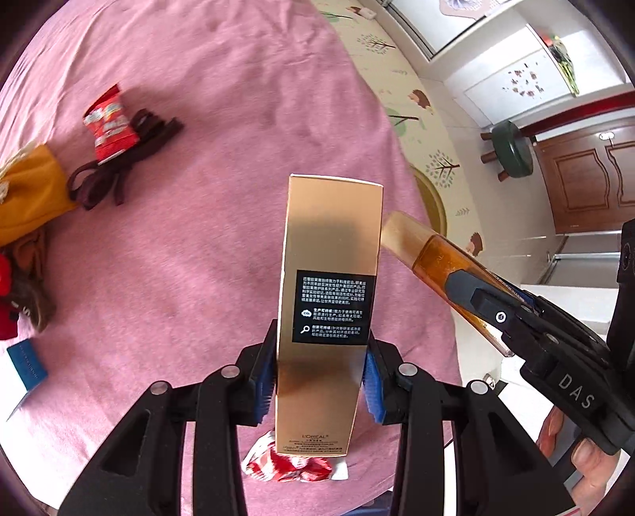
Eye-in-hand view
Camera-to-gold carton at (x=330, y=302) range in cm?

8.6 cm.

Is it the spot at (x=441, y=351) or the spot at (x=290, y=190) that's farther from the camera?

The spot at (x=441, y=351).

Checking: how far is the spot at (x=233, y=290) from my camera right now in cm?

17.3 cm.

The spot at (x=165, y=350) — depth in cm?

15.3 cm.

camera to the spot at (x=284, y=406) longer than camera to the spot at (x=209, y=268)? Answer yes or no.

No.

Has the spot at (x=322, y=466) got more than 9 cm of space between it and the camera? Answer yes or no.

Yes.

